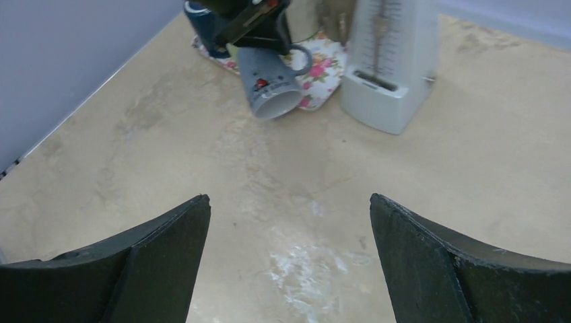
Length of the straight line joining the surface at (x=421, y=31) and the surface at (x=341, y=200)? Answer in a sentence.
The direct distance between the surface at (x=421, y=31) and the surface at (x=341, y=200) works out to 7.8 inches.

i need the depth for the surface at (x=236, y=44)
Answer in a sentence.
The distance from the camera to the surface at (x=236, y=44) is 12.8 inches.

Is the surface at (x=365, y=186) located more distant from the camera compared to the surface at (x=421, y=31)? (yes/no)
Yes.

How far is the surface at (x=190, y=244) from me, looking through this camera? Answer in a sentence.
From the lens, the surface at (x=190, y=244) is about 4.7 inches away.

